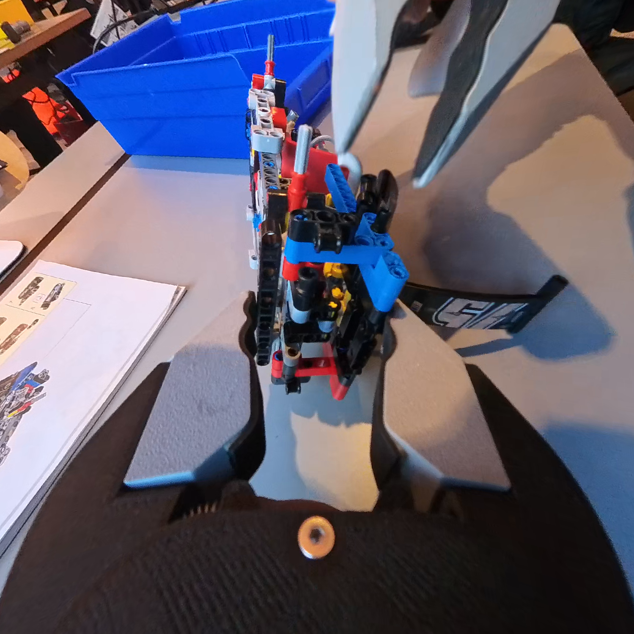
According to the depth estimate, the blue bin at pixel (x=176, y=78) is 31.6 cm from the camera.
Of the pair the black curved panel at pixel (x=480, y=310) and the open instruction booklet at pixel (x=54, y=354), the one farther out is the open instruction booklet.
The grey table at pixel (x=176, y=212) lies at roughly 34.1 cm from the camera.
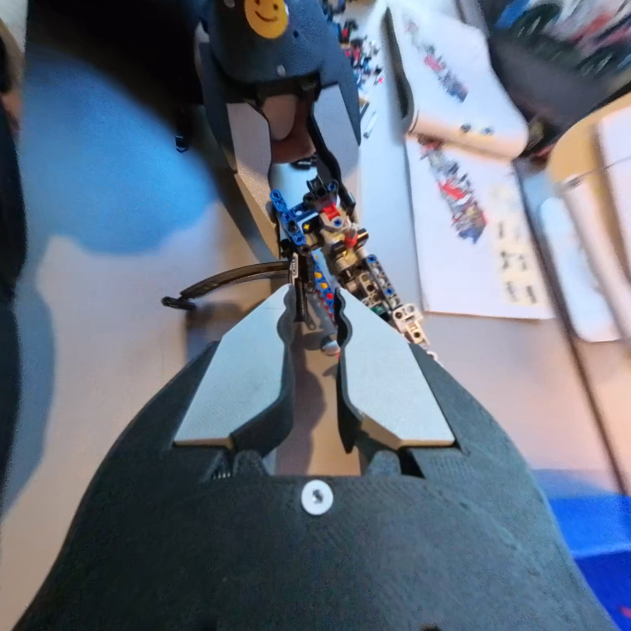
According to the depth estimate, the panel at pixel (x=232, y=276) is 20.7 cm from the camera.
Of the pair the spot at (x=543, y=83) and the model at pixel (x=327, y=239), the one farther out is the spot at (x=543, y=83).
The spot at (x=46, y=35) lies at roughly 24.0 cm from the camera.
